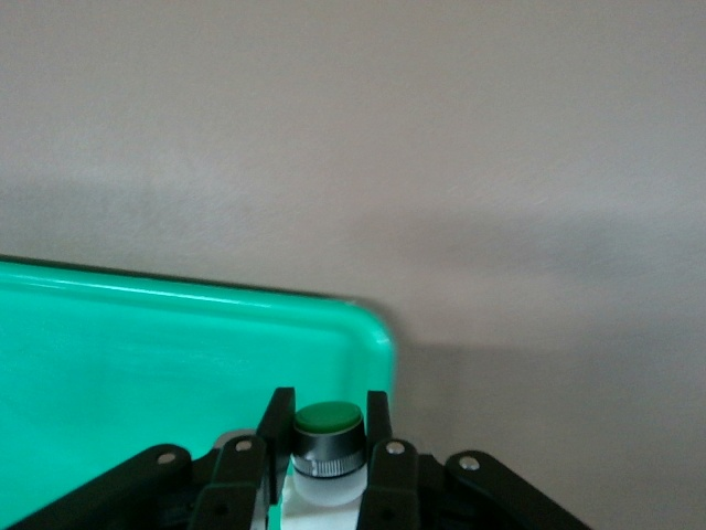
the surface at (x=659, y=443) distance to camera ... 243 mm
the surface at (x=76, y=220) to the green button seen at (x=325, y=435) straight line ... 201 mm
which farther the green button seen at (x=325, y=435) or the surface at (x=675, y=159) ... The surface at (x=675, y=159)
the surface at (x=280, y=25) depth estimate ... 223 mm
